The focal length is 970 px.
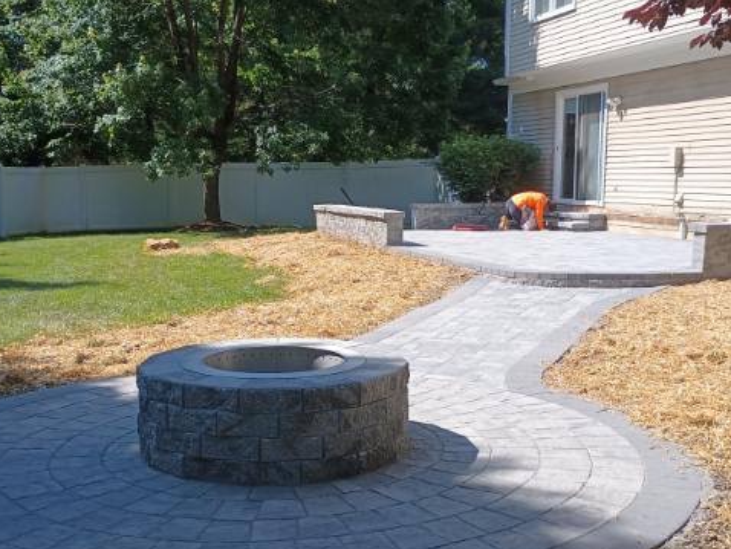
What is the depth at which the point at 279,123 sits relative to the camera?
2293 cm

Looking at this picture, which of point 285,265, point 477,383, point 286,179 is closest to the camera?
point 477,383

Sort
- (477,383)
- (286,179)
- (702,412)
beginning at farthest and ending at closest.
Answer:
(286,179) > (477,383) > (702,412)

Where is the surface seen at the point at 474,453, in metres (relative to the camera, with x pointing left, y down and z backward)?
(-0.58, 0.96, -5.15)

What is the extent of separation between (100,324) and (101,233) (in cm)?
1348

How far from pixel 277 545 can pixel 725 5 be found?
8.70 feet

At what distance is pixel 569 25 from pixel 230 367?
14842mm

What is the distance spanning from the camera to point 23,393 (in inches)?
265

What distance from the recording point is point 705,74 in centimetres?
1541

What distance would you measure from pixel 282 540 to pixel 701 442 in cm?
260

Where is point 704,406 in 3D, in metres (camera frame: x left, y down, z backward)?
(-2.12, 0.82, -5.99)

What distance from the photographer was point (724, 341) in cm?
754

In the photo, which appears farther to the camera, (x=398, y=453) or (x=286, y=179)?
(x=286, y=179)

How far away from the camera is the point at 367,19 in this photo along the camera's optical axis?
22677 mm

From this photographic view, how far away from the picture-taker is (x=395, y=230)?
45.8 feet

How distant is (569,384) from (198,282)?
6606 millimetres

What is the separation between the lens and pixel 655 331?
26.8 feet

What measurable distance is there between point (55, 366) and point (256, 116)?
55.2ft

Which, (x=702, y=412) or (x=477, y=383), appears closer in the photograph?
(x=702, y=412)

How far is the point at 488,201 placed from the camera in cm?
1993

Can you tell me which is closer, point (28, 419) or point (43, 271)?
point (28, 419)

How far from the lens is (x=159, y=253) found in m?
16.4

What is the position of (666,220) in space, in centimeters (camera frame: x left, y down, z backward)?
(-498, -88, -1608)
